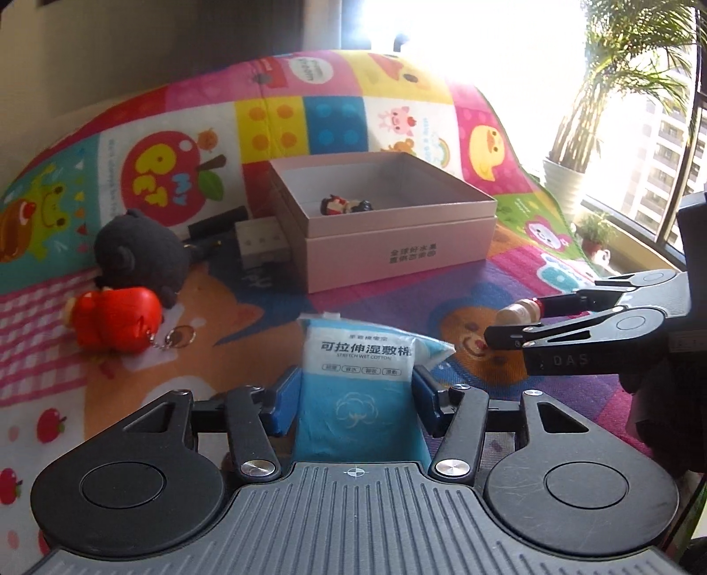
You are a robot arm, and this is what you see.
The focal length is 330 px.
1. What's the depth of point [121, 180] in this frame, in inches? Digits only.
12.6
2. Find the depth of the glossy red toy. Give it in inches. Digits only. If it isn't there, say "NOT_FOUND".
7.2
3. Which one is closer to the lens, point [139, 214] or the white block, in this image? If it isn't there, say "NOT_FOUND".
point [139, 214]
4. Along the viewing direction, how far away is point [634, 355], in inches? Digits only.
4.5
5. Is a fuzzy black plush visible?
yes
